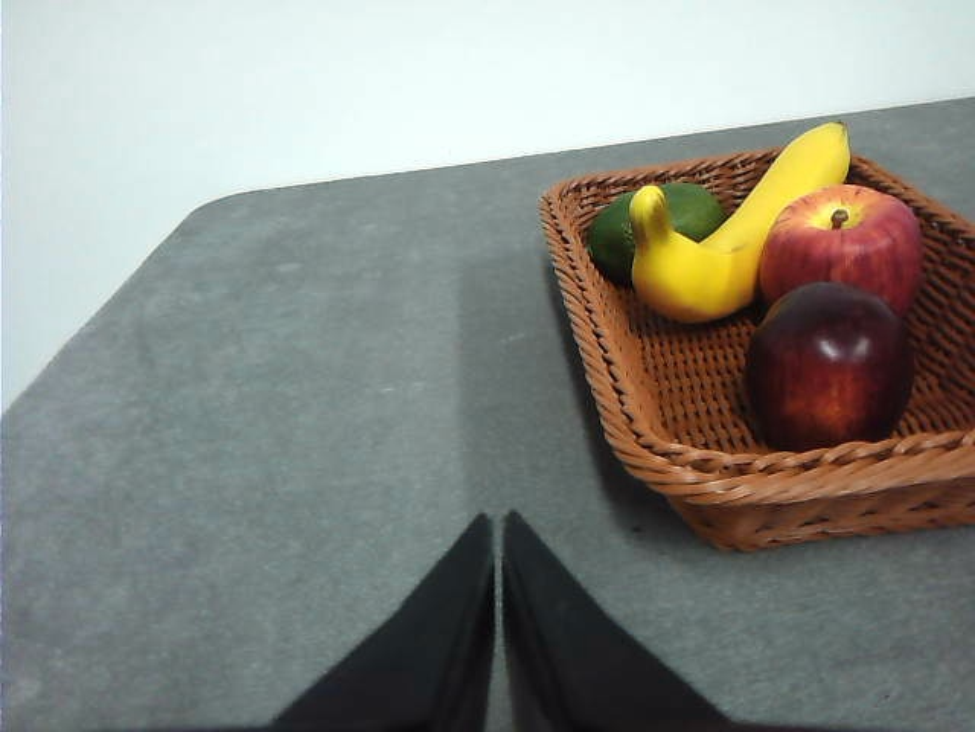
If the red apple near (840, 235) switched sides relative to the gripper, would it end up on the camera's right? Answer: no
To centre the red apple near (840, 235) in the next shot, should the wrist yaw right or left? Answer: right
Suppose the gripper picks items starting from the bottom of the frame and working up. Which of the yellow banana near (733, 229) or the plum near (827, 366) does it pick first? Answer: the plum
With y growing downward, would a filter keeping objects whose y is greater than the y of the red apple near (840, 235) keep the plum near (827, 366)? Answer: yes
